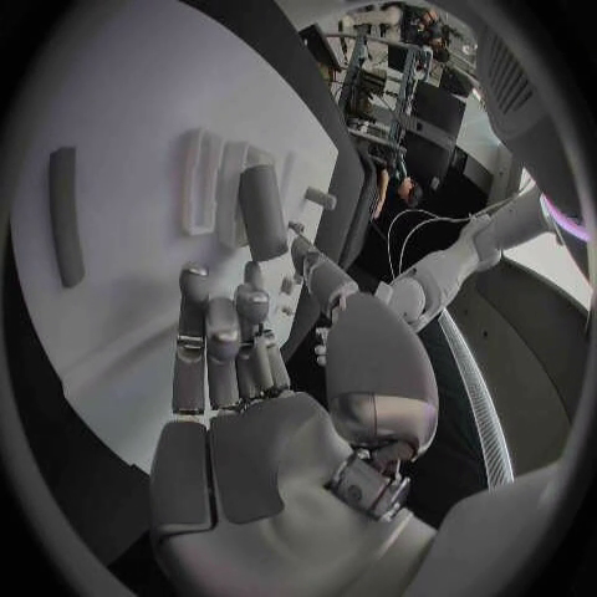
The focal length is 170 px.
How wide is the grey bar where the fingers would close on it? Tell me briefly.
Answer: Just about 2.8 centimetres.
Range to the grey bar? Tell me briefly.
Answer: About 11.2 centimetres.
